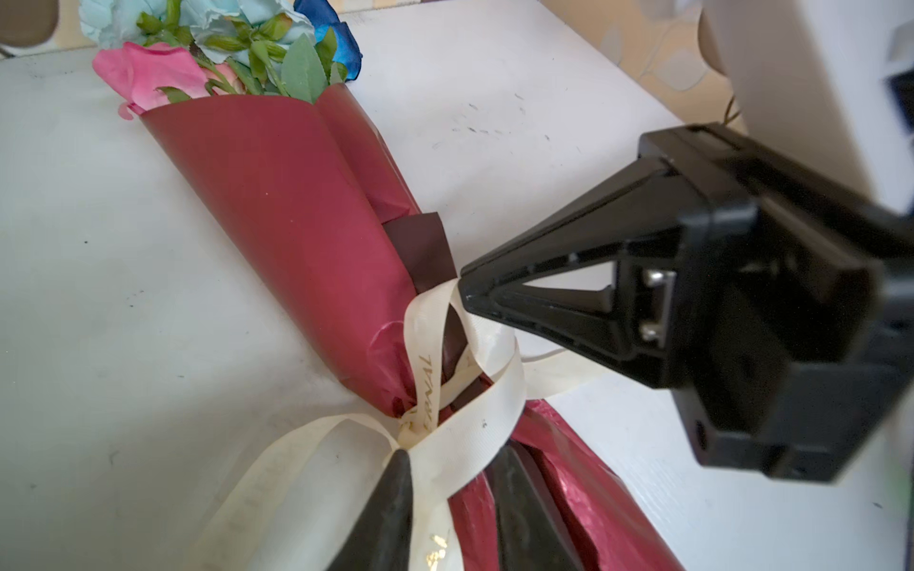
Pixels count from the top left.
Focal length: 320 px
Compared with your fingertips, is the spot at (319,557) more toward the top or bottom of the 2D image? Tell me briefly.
The spot at (319,557) is nearer the bottom of the 2D image than the fingertips.

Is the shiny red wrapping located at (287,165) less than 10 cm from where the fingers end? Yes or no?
No.

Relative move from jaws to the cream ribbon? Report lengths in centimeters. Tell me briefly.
Estimate: 10.8 cm to the left, 8.7 cm down and 2.9 cm forward.

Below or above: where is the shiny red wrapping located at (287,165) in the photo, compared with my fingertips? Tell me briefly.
In the photo, the shiny red wrapping located at (287,165) is above the fingertips.

